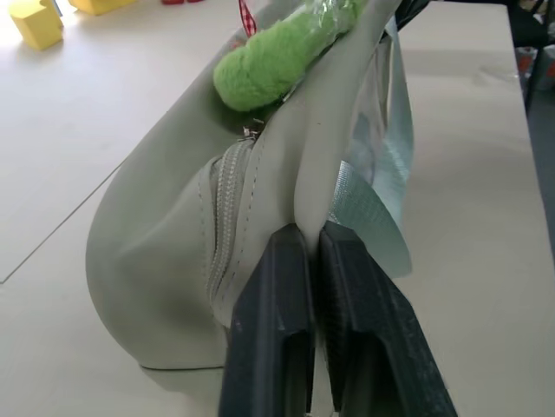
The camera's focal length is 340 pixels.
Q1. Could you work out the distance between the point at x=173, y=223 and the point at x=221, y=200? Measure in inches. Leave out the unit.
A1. 0.8

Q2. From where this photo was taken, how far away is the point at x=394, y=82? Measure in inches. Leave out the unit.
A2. 8.2

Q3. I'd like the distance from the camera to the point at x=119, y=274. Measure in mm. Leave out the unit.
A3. 121

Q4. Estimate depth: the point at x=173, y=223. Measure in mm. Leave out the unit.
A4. 114

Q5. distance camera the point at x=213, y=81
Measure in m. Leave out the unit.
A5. 0.138

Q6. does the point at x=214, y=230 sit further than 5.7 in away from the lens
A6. no

